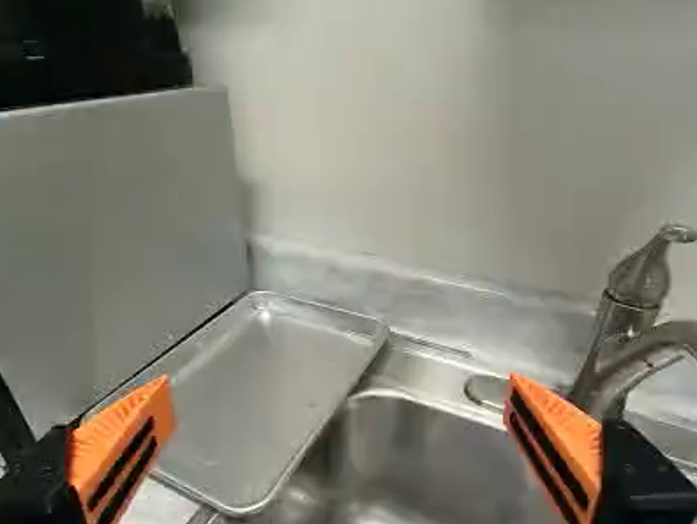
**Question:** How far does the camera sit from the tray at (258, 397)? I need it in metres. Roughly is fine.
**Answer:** 0.48

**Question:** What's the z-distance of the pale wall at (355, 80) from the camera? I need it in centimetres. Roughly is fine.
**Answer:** 53

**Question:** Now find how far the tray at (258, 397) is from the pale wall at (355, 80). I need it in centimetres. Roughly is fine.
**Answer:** 40

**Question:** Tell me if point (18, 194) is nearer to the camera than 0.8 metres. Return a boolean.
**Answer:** true

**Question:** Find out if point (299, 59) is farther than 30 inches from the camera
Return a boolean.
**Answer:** false

